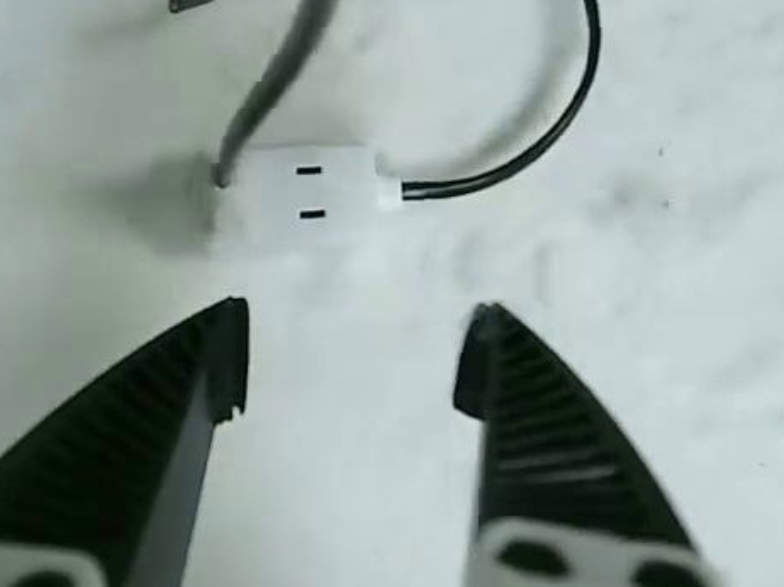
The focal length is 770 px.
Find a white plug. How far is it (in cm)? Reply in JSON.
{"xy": [294, 195], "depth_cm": 22.1}
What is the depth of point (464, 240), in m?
0.222
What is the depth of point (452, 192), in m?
0.220
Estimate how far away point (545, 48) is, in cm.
23.2
